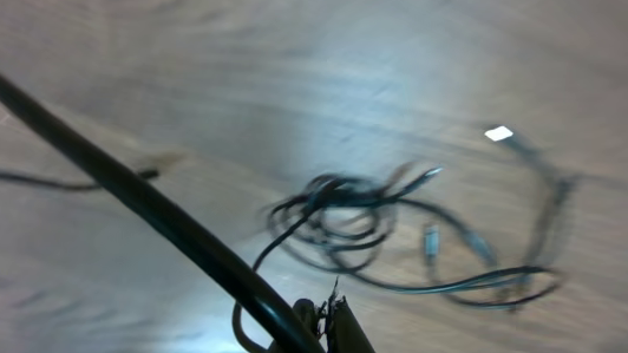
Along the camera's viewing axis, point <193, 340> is 36.7 centimeters out.
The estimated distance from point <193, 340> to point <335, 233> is 17.2 centimeters.
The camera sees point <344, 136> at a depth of 35.1 centimeters.
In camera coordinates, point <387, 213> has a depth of 36.5 centimeters.
